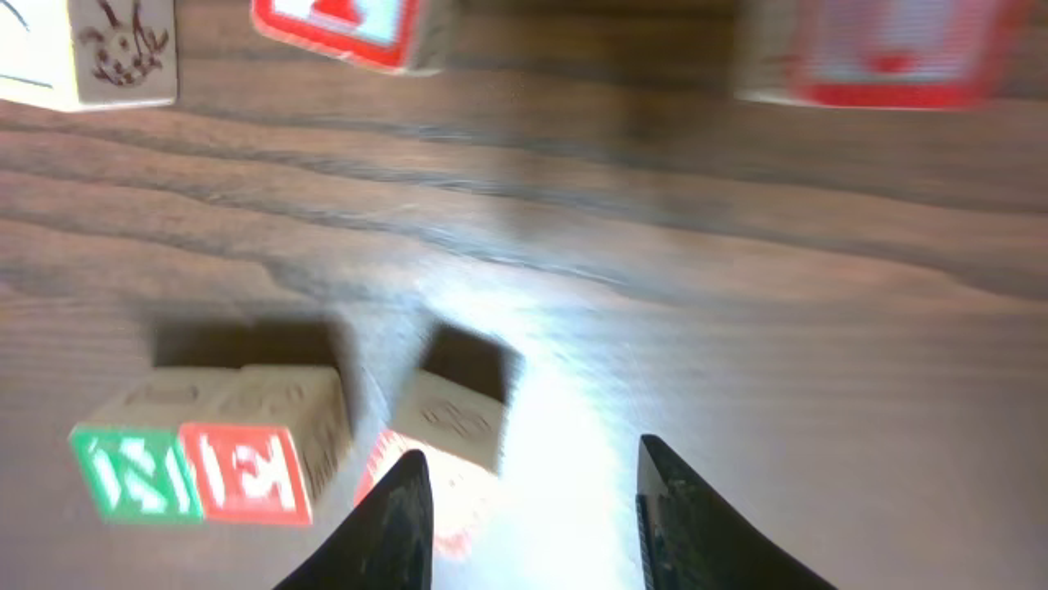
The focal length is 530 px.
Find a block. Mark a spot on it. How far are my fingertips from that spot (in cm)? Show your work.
Where the fingertips would meet: pixel (517, 487), depth ≈ 9.5 cm
Block: pixel (267, 435), depth ≈ 13.0 cm
Forward = object depth - fingertip depth = 13.0 - 9.5 = 3.5 cm
Right of the fingertips ≈ -6.1 cm
Down from the fingertips ≈ 0.0 cm
Total distance = √(forward² + right² + down²) = √(3.5² + (-6.1)² + 0.0²) = 7.0 cm
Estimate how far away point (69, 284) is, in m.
0.154
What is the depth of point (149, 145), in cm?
13.6
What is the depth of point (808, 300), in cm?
13.8
